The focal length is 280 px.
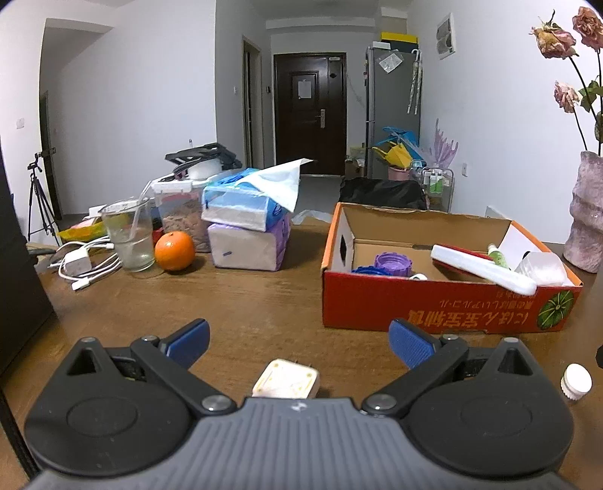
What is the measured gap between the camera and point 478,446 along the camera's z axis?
0.04m

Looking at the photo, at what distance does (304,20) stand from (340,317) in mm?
4751

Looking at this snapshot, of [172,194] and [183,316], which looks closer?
[183,316]

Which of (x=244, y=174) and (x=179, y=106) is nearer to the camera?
(x=244, y=174)

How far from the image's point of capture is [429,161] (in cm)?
200.6

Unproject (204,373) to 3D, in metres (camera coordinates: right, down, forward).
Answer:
(-0.089, 0.113, 0.235)

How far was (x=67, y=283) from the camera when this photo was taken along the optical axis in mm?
361

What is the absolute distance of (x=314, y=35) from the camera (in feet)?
11.65

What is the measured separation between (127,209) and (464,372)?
0.43m

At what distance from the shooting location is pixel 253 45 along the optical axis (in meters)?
3.00

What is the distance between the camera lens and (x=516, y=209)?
1007 millimetres

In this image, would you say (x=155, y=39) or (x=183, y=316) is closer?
(x=183, y=316)

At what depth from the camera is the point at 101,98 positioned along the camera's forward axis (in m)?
2.27

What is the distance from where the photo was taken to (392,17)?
249.9cm

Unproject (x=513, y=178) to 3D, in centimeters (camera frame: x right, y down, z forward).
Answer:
(100.3, -34.5, 101.9)

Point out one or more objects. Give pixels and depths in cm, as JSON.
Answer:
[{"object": "tabletop", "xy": [249, 302], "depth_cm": 33.9}, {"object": "white charger plug", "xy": [286, 383], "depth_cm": 19.0}]

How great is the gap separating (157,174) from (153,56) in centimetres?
129.8

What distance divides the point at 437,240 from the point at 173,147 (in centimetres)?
273.6
